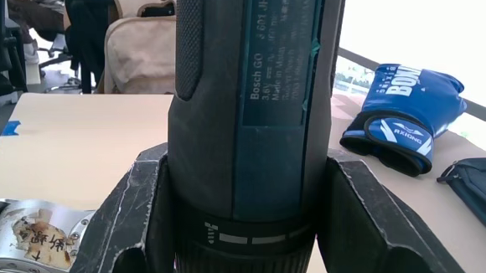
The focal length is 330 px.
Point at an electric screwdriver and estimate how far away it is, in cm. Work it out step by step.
Pixel: (250, 121)
Edge pixels: (170, 109), (329, 118)
Apparent size = sqrt((329 - 170)^2 + (118 - 109)^2) = 159 px
True size ≈ 3.3 cm
Distance = focal length * true size / apparent size = 330 * 3.3 / 159 = 6.8 cm
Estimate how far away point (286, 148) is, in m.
0.07
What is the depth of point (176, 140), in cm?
7.2
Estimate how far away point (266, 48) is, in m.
0.06
